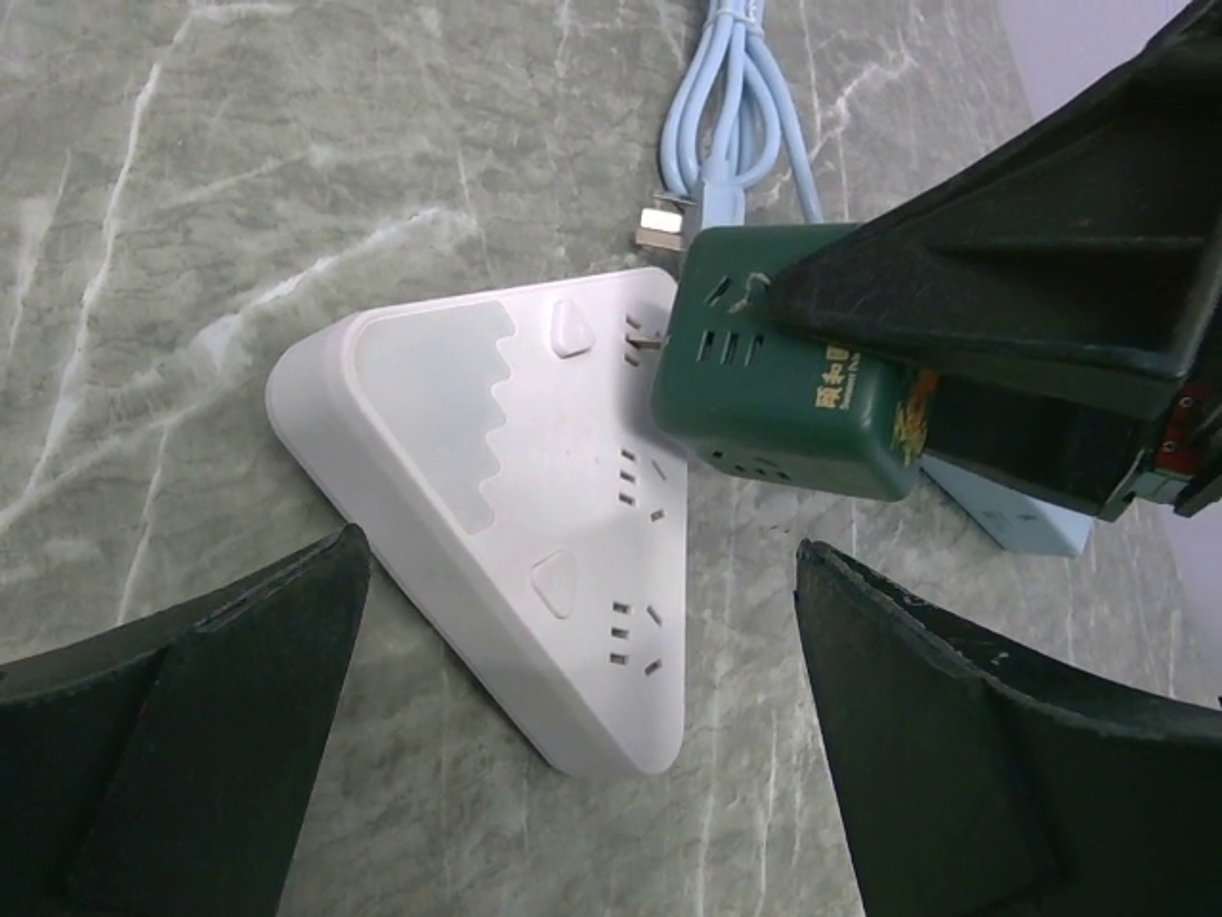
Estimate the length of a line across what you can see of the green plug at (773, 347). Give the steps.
Physical size: about 5.9 cm
Edge pixels: (669, 329), (919, 373)
Size in the image = sqrt((919 - 669)^2 + (373 - 329)^2) = 254 px
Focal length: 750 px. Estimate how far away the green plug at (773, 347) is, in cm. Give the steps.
Depth = focal length * physical size / size in the image = 750 * 5.9 / 254 = 17.4 cm
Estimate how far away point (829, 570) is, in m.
0.13
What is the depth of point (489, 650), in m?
0.17
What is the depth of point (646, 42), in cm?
32.2
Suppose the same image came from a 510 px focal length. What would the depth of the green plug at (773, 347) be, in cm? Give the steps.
Depth = focal length * physical size / size in the image = 510 * 5.9 / 254 = 11.8 cm
